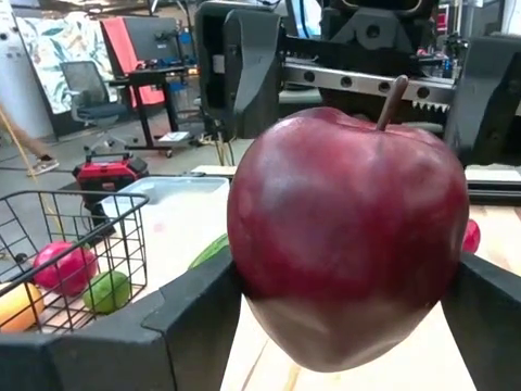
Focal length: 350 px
1. Bucketing x into two bins where bin 0 is the right half, which does the dark red apple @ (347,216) fall in, column 1 or column 0?
column 0
2. Which way would a fan aimed from the green fruit @ (106,297) at the dark red apple push the air, right or left as seen by the camera?
right
3. If a lamp at the camera lit two equally pale objects, which would get more light, the dark red apple or the green fruit @ (106,297)?
the dark red apple
4. Dragging the green fruit @ (106,297) to the left in the image: away from the centre or toward the centre?
away from the centre
5. With y growing downward, would a filter keeping objects whose y is greater than the y of the dark red apple keep the green fruit @ (106,297)?
yes
